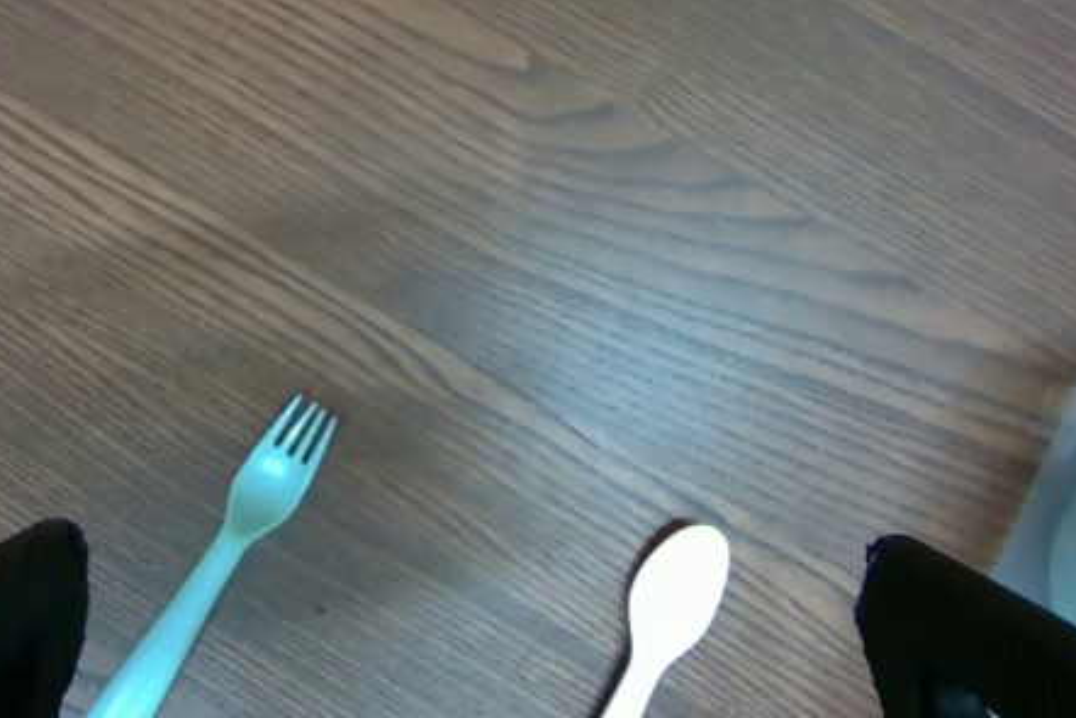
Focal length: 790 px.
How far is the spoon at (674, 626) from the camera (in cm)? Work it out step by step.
Real span ≈ 3.0 cm
Edges: (627, 612), (702, 635)
Span in pixels = sqrt((702 - 627)^2 + (635 - 612)^2) = 78 px
Depth = focal length * real span / span in pixels = 790 * 3.0 / 78 = 30.4 cm
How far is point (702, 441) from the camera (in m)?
0.32
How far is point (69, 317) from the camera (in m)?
0.31
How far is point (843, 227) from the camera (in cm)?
32.7
